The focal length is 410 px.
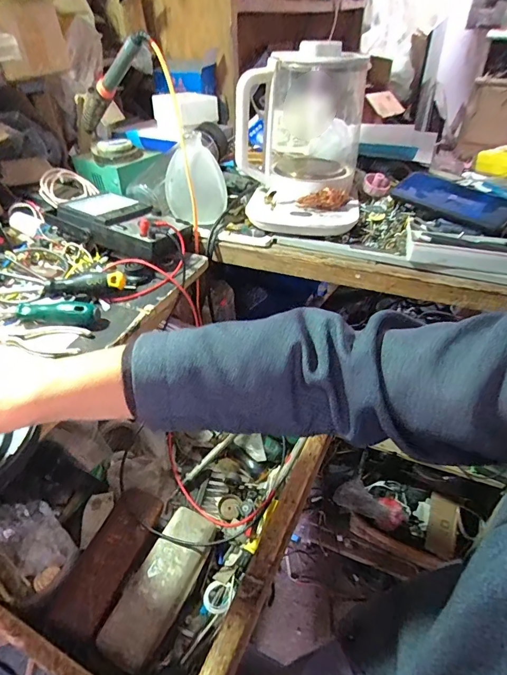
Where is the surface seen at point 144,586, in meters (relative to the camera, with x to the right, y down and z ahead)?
(-0.109, 0.251, 0.411)

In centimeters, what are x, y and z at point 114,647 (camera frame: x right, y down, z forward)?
(-12.8, 28.6, 37.6)

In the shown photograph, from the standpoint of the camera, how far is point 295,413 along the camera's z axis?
32.5 centimetres

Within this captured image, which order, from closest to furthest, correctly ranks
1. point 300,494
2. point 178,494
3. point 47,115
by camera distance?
point 300,494 < point 178,494 < point 47,115

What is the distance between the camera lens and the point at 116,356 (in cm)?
30.9

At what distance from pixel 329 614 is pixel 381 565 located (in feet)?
0.55

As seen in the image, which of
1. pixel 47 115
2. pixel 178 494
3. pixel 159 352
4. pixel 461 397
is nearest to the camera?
pixel 461 397

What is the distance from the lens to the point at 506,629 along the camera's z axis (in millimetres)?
221

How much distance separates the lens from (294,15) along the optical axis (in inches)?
51.07

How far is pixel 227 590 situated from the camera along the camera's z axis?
438 mm

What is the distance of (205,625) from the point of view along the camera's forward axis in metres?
0.41

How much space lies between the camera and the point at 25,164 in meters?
0.73

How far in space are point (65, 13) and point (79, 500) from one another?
33.48 inches

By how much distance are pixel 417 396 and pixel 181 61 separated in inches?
43.20

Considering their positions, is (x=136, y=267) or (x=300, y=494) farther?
(x=136, y=267)

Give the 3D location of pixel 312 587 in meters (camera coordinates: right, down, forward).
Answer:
(0.145, 0.616, 1.005)

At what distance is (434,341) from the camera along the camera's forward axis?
276 millimetres

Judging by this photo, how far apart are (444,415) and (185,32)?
1.09 m

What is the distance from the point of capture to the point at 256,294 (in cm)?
97.2

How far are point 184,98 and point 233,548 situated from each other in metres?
0.80

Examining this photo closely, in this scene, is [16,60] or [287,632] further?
[287,632]

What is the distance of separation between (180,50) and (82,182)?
55.0 cm

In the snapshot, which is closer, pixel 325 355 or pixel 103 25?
pixel 325 355
